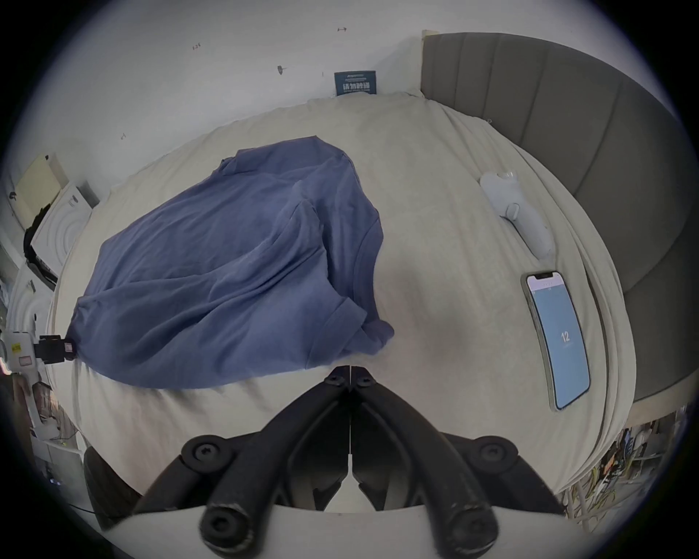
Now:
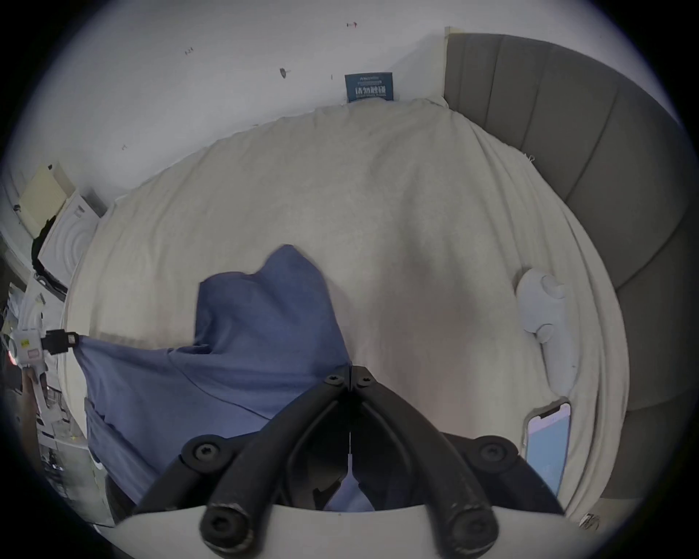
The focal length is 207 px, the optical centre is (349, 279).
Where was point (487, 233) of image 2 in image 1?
[452, 158]
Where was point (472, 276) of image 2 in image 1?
[442, 178]
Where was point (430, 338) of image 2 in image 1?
[416, 209]
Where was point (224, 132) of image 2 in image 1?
[222, 122]
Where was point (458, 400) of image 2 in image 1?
[451, 251]
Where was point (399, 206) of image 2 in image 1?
[383, 145]
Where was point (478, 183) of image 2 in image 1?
[444, 135]
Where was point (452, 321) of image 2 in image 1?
[431, 201]
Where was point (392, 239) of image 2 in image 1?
[379, 161]
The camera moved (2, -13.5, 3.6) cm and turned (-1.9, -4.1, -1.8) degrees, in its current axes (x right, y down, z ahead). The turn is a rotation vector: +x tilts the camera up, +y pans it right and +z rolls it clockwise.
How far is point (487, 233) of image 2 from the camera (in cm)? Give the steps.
In image 1: (452, 158)
Lens distortion: too large to triangulate
Depth ≈ 20.6 cm
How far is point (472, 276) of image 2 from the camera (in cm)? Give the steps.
In image 1: (442, 178)
Lens distortion: too large to triangulate
Depth ≈ 18.8 cm
